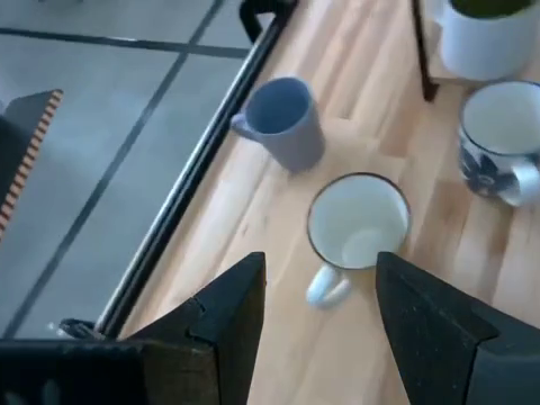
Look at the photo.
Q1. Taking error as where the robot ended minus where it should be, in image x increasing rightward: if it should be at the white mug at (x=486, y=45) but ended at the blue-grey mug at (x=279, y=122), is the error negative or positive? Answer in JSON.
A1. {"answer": "negative"}

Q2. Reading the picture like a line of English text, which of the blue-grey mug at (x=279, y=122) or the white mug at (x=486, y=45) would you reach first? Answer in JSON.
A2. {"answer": "the blue-grey mug"}

